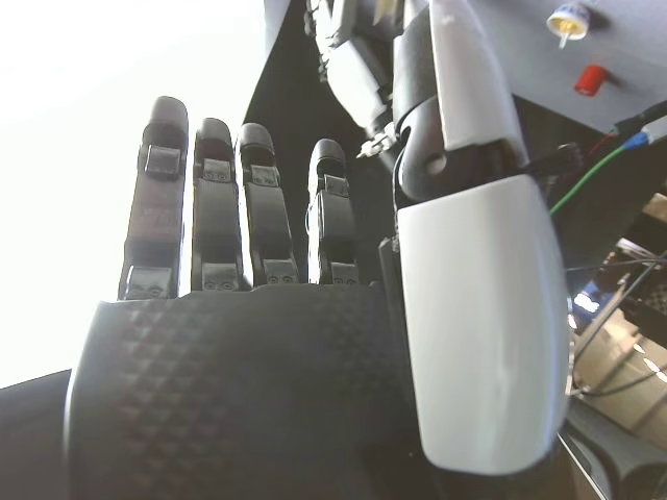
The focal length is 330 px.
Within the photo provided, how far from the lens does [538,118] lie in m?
0.687

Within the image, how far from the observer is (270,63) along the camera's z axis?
56.6cm

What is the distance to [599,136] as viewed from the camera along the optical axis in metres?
0.615

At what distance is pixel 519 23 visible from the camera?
16.32 inches

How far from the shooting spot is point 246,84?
1.840ft

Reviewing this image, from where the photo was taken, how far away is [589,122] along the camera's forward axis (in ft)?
1.965

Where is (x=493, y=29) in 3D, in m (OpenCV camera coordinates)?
(0.230, -0.347, 0.463)

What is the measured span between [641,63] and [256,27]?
540mm

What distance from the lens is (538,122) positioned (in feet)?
2.272

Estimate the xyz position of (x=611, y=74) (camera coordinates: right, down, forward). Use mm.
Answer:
(368, -259, 416)

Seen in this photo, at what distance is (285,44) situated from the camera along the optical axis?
0.565 m

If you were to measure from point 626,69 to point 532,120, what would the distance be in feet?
1.070

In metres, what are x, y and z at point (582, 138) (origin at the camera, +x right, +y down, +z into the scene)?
(0.492, -0.260, 0.637)

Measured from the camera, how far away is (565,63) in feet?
1.479
